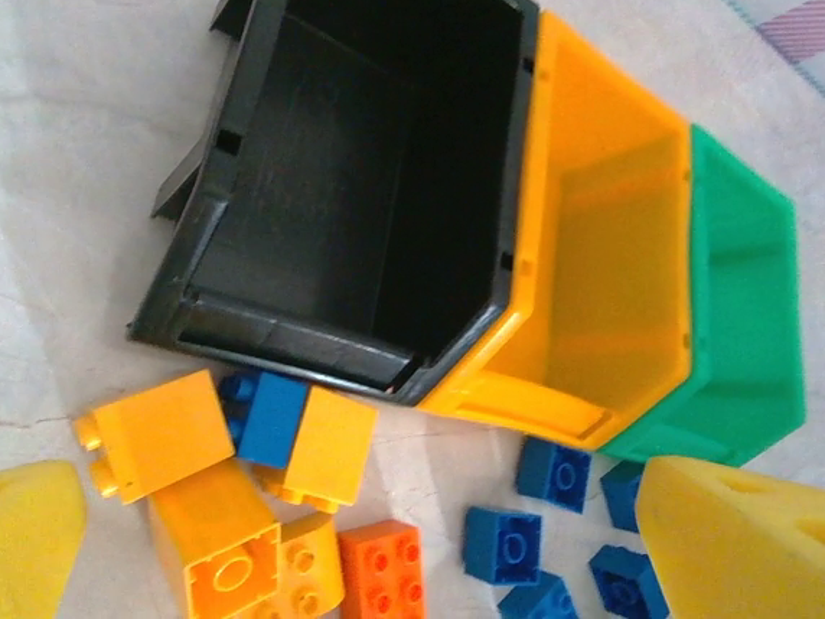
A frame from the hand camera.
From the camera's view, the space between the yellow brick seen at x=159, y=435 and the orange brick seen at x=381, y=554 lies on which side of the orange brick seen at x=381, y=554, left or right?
left
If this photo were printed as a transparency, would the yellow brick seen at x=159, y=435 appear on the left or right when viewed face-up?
left
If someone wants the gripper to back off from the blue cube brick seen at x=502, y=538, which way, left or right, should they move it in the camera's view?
left
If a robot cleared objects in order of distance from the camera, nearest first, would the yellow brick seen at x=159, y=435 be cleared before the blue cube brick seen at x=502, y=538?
yes
